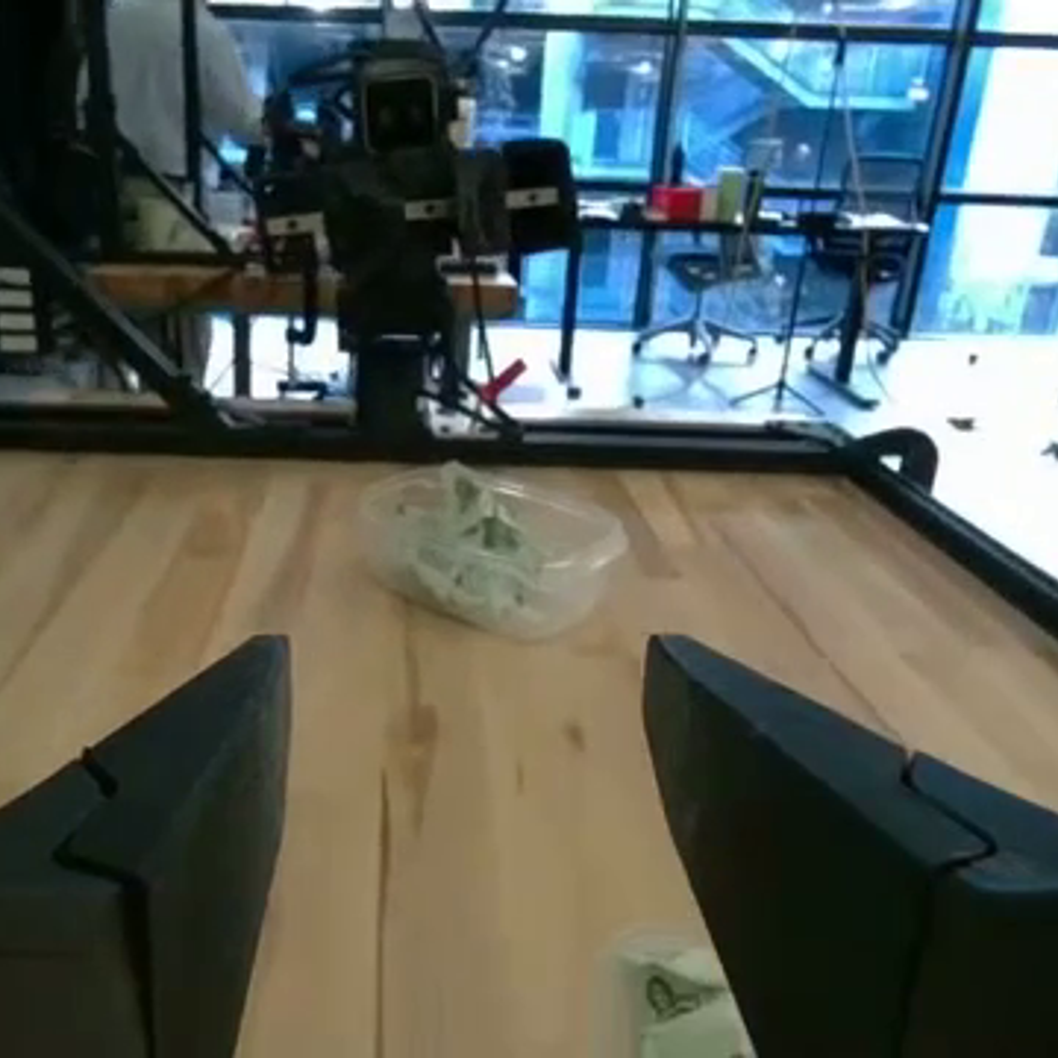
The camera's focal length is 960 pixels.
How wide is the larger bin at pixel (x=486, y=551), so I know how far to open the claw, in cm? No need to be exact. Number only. 14
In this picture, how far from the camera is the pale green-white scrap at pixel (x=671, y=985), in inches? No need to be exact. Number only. 11
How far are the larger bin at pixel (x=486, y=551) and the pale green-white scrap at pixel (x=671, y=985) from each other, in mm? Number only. 265
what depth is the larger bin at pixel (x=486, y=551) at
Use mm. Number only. 519
